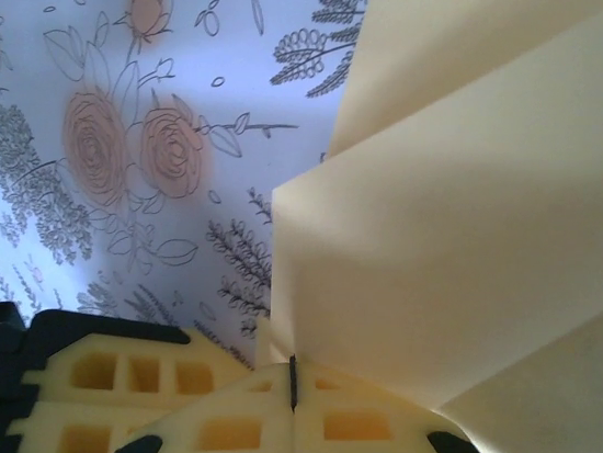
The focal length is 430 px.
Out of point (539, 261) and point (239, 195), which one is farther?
point (239, 195)

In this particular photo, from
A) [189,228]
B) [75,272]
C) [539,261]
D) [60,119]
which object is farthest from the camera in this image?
[75,272]

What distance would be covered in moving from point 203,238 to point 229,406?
6.0 cm

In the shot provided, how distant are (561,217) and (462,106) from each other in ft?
0.077

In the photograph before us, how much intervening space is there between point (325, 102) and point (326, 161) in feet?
0.041

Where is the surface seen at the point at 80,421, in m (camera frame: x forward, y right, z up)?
(0.088, -0.046, -0.041)

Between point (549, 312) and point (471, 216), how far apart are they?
0.067 ft

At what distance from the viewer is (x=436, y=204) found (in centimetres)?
7.8

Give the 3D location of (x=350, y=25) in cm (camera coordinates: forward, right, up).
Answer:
(8.2, 0.9, 3.9)

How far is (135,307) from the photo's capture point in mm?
154

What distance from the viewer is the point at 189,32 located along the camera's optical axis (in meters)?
0.106

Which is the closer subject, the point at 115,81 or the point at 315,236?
the point at 315,236

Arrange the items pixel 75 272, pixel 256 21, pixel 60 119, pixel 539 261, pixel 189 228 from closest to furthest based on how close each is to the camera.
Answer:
1. pixel 539 261
2. pixel 256 21
3. pixel 189 228
4. pixel 60 119
5. pixel 75 272

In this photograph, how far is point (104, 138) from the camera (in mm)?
139

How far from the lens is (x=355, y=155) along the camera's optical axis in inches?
3.33

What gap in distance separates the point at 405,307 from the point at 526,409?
2.8 cm

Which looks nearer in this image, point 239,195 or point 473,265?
point 473,265

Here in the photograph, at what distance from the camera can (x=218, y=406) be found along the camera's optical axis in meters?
0.072

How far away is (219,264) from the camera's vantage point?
12.2 centimetres

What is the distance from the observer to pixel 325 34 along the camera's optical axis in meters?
0.086

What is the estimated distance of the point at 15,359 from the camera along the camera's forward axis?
0.305 feet

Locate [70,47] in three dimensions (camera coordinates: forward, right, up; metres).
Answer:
(0.138, -0.077, 0.059)
